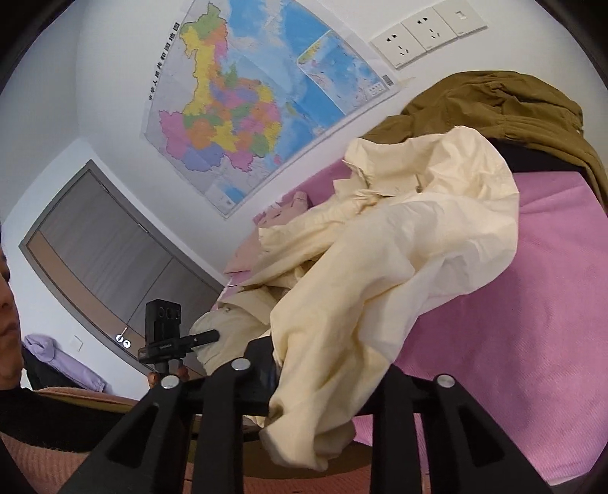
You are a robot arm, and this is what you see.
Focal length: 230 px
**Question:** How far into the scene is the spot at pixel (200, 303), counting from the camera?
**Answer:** Approximately 1.581 metres.

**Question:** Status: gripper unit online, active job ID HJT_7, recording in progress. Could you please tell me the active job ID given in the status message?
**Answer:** HJT_7

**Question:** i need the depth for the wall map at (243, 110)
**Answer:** Approximately 0.571 metres.

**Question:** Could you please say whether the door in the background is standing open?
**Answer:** No, it's closed.

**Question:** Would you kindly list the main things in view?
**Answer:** In view are a cream garment, an olive-brown garment, a pink surface, a colourful map, wall sockets, a grey door, a black gripper and part of a person.

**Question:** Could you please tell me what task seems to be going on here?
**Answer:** Handling or folding clothes

